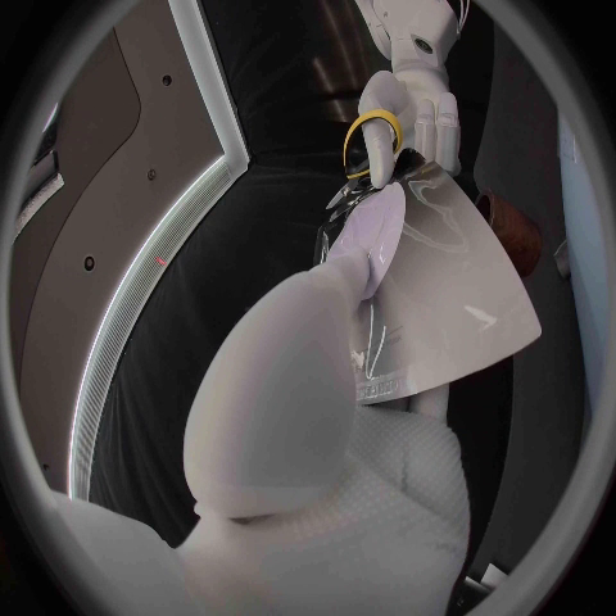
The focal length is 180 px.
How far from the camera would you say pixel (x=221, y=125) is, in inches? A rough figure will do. approx. 32 in
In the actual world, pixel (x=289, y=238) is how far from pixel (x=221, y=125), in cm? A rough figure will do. approx. 86 cm
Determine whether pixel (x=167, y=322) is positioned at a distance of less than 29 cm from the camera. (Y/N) N
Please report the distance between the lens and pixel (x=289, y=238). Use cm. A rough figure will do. approx. 80 cm
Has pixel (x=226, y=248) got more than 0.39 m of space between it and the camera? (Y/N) Y
